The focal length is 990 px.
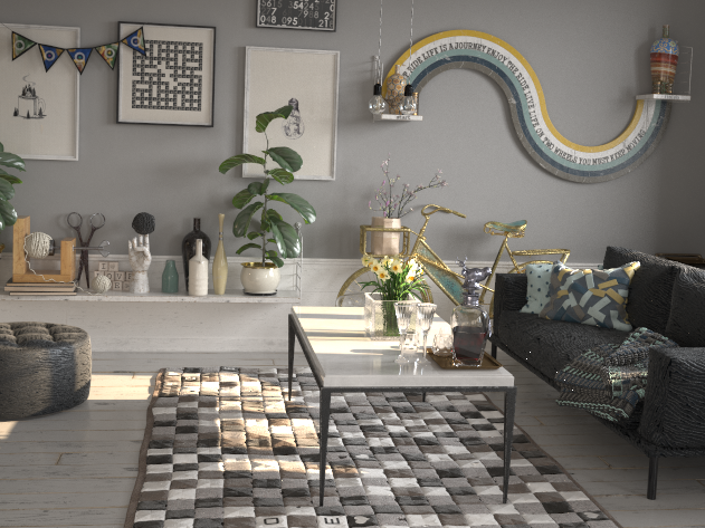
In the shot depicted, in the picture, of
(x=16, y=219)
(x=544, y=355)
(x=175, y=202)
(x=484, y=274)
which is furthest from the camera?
(x=175, y=202)

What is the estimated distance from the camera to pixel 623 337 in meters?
4.96

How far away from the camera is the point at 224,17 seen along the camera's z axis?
5980mm

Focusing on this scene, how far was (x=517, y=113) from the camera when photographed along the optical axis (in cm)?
628

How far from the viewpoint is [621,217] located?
6514mm

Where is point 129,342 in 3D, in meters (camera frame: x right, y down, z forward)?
(-1.37, 0.48, 6.14)

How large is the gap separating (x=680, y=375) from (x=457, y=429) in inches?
48.9

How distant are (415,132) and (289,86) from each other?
84 cm

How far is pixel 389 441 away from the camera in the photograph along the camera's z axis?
4447 mm

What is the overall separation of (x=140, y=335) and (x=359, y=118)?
1912 mm

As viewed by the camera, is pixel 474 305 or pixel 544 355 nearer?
pixel 474 305

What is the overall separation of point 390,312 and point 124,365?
2.19 m

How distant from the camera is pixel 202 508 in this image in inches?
141

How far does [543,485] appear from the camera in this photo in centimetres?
394

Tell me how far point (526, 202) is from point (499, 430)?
2.15m

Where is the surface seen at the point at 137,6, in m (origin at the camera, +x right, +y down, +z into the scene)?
(-1.28, -1.55, 5.90)

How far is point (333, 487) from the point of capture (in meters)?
3.85

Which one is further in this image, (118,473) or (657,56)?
(657,56)

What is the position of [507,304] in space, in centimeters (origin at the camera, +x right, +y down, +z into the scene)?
(91, 24, 580)

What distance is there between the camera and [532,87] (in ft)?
20.6

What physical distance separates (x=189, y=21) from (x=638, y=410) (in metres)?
3.55

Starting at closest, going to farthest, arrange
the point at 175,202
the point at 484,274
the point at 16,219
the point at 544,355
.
the point at 484,274 < the point at 544,355 < the point at 16,219 < the point at 175,202
